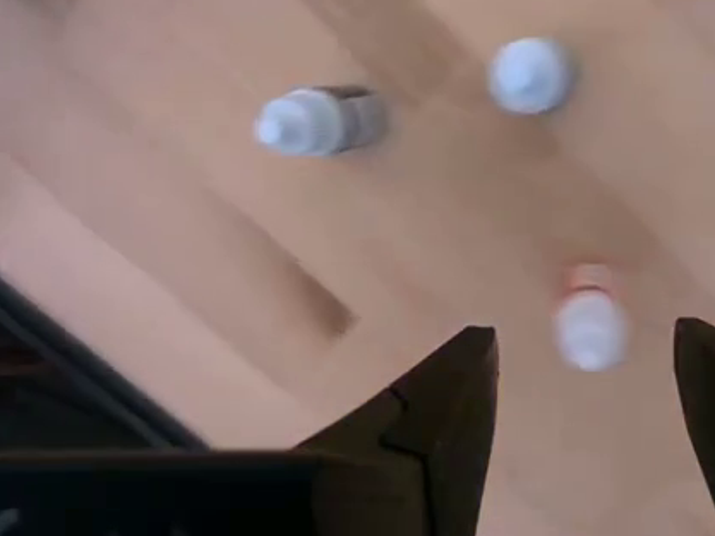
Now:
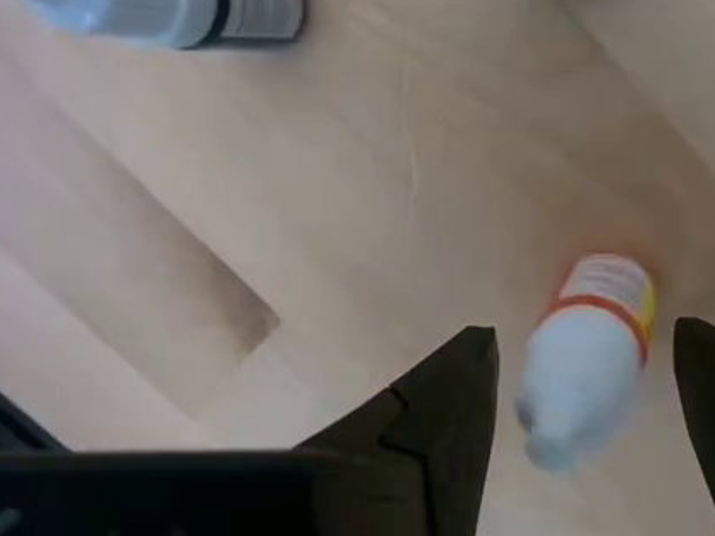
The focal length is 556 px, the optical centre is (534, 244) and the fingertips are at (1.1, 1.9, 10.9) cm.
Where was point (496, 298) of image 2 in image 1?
[505, 297]
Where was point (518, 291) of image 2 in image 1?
[520, 292]
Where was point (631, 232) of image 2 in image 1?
[588, 249]
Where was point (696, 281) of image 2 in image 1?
[636, 276]
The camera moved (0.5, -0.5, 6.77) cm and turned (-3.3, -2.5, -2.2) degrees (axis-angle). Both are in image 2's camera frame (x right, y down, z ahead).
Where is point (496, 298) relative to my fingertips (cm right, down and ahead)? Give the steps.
Match in image 1: (505, 297)
Lens distortion: small
Without the rotation = (505, 297) rotated by (3.3, 2.5, 2.2) degrees = (528, 264)
Parallax in y = 264 - 298 = -34 px
Pixels from centre = 264 - 244 = 20 px
Depth = (focal length * move down - pixels from centre * move ahead) / parallax = (556 * (-0.5) - 20 * 6.77) / (-34) = (-278 - 135.4) / (-34) = -413.4 / (-34) = 12.2 cm
Right of the camera = (x - centre x) * depth / focal length = (496 - 534) * 12.2 / 556 = -0.8 cm
Down from the camera = (y - centre y) * depth / focal length = (298 - 244) * 12.2 / 556 = 1.2 cm
From the fingertips = (right, down, depth) - fingertips = (-0.8, 1.2, 12.2) - (1.1, 1.9, 10.9) = (-1.9, -0.7, 1.3) cm
If I closed now, would that point be between the fingertips? maybe
